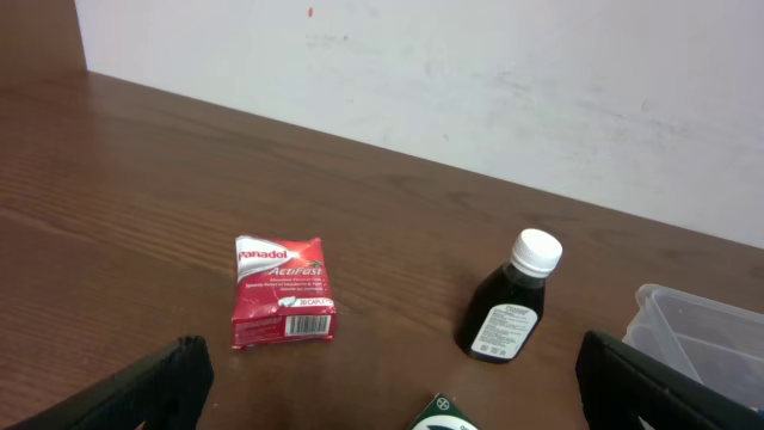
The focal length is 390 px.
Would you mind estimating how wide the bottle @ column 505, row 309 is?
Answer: 4.7 centimetres
